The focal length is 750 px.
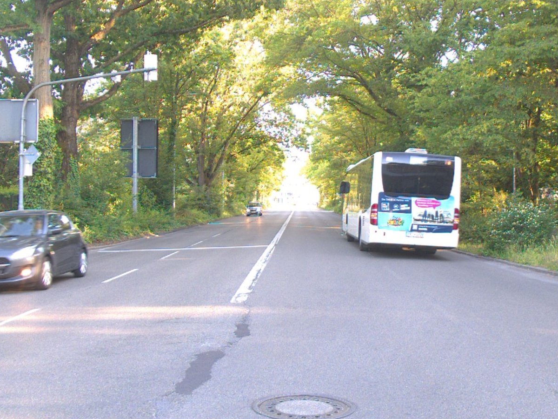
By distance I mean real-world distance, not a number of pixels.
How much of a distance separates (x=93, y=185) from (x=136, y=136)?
8.27 m

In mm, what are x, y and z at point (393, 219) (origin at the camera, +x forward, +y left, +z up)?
(20373, -3125, -245)

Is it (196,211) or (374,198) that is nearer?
(374,198)

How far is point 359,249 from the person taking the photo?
24229mm

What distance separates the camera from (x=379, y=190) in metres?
20.4

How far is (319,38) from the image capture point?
37089 millimetres

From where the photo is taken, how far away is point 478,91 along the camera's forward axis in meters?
27.8

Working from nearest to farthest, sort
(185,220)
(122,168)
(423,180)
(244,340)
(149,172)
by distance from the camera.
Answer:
(244,340)
(423,180)
(122,168)
(149,172)
(185,220)

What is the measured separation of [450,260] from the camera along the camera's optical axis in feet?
68.4

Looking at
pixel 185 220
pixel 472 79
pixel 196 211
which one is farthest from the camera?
pixel 196 211

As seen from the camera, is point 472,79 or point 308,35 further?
point 308,35

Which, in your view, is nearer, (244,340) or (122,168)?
(244,340)

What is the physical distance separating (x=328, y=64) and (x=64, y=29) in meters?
13.5

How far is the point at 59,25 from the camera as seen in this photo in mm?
31979

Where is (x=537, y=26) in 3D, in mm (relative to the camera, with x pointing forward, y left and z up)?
(29561, -10363, 6957)

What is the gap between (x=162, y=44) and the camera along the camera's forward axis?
111ft

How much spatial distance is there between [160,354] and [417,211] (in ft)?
45.1

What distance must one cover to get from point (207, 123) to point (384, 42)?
25.7 metres

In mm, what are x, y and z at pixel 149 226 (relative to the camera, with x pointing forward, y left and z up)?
(37597, 6412, -826)

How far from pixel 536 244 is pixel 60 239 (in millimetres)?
13018

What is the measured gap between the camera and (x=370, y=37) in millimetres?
41713

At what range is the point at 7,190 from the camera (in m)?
41.5

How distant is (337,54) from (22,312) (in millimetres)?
29571
